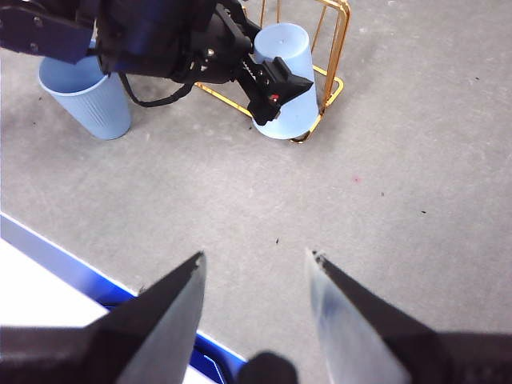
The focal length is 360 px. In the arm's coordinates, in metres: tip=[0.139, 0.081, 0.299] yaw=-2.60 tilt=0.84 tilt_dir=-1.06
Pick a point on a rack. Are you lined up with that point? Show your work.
Rack: at (336, 48)
Where the gripper would land if it went straight down: (251, 343)
Error right in the picture ~ 0.087 m
Error up in the picture ~ 0.296 m
Picture right, in the arm's axes = (cos(yaw), sin(yaw)) = (cos(-2.60), sin(-2.60)) = (-0.857, -0.516)
Picture up, in the arm's axes = (-sin(yaw), cos(yaw)) = (0.516, -0.857)
Move = error right * picture right + error up * picture up = 0.087 * (-0.857, -0.516) + 0.296 * (0.516, -0.857) = (0.078, -0.299) m
Target = tip + move = (0.139, 0.081) + (0.078, -0.299) = (0.217, -0.218) m
Length of the move = sqrt(0.078**2 + (-0.299)**2) = 0.309 m
Lined up (within 0.02 m)? 0.309 >= 0.02, so no
